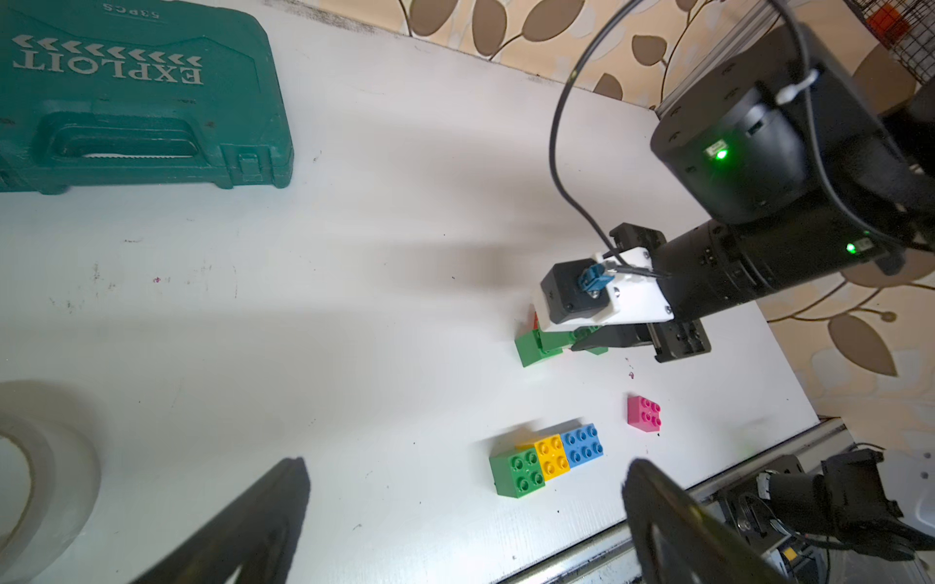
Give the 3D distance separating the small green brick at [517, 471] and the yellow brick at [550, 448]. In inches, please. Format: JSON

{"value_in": 1.5}

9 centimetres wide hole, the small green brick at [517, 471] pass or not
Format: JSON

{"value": true}

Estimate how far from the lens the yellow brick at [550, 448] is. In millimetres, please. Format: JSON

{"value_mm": 304}

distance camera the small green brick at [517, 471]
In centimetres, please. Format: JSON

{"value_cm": 28.9}

